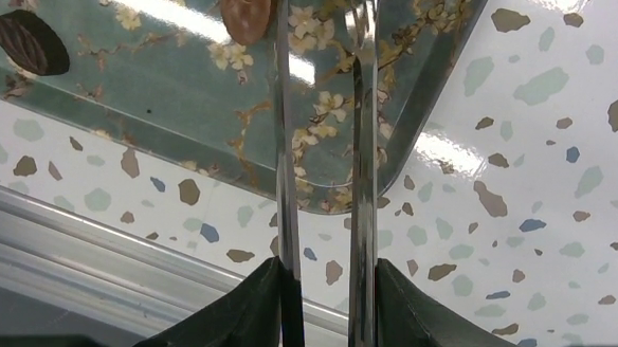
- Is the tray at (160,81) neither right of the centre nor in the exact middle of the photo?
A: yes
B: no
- A: yes
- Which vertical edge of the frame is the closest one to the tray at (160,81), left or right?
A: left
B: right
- A: left
